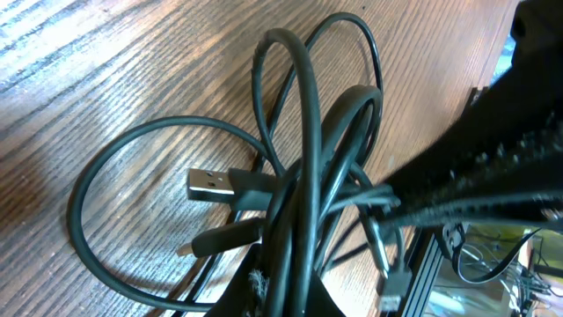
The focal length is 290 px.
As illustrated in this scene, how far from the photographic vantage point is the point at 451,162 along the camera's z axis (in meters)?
0.104

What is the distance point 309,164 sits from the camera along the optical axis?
71mm

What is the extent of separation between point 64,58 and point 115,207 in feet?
0.192

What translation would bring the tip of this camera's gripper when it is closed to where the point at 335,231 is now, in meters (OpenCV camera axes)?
(0.043, 0.023, 0.129)

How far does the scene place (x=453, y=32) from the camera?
0.352 m

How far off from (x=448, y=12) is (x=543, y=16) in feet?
0.960

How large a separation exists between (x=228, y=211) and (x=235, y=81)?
0.227 ft

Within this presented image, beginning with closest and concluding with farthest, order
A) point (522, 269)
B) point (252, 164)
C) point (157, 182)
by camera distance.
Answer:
point (157, 182), point (252, 164), point (522, 269)

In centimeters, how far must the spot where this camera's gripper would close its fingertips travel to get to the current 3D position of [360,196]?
3.9

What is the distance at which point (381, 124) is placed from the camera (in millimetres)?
255

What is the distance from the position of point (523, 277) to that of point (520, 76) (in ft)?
4.680

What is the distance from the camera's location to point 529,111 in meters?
0.090

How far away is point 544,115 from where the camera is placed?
0.285ft

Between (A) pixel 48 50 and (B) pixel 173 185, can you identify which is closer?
(A) pixel 48 50

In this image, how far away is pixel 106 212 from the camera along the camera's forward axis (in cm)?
11.4

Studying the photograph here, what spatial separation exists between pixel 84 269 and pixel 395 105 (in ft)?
0.856

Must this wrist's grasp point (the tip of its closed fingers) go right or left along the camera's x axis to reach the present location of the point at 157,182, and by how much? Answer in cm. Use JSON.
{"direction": "left", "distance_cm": 5.5}

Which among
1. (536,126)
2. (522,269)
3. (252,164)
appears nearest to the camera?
(536,126)

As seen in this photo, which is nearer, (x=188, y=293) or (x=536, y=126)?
(x=536, y=126)

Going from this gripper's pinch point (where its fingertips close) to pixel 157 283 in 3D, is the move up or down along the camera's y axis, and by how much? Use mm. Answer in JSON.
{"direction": "down", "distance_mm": 24}

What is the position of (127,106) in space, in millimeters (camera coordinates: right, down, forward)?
(-63, -22, 116)

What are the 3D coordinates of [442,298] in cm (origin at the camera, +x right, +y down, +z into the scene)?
(73.2, 63.7, 129.0)

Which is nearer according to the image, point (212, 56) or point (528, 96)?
point (528, 96)

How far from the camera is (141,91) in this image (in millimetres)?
119

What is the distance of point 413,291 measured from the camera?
0.978ft

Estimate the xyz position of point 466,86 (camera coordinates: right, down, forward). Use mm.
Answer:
(266, -104, 408)

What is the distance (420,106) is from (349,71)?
0.437 feet
